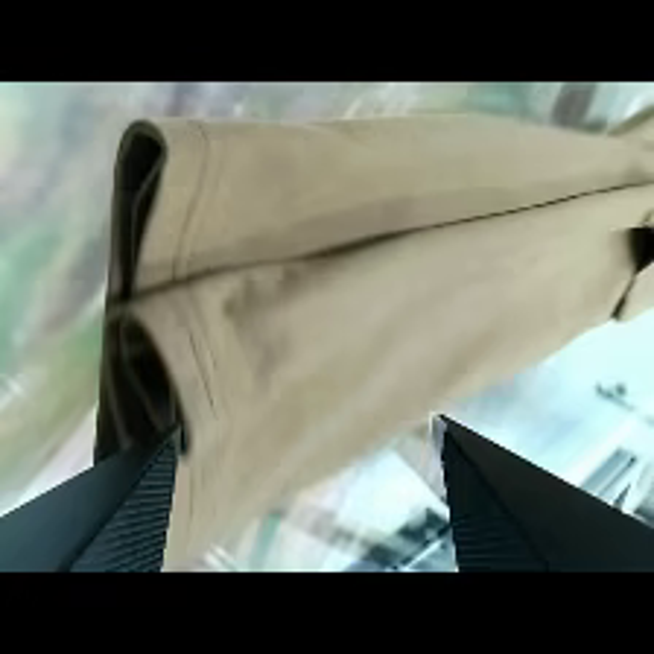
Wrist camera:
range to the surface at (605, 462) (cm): 82.2
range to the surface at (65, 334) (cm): 27.8
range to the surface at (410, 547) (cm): 52.8
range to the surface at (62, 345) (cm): 27.9
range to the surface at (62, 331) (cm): 27.7
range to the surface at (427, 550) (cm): 55.4
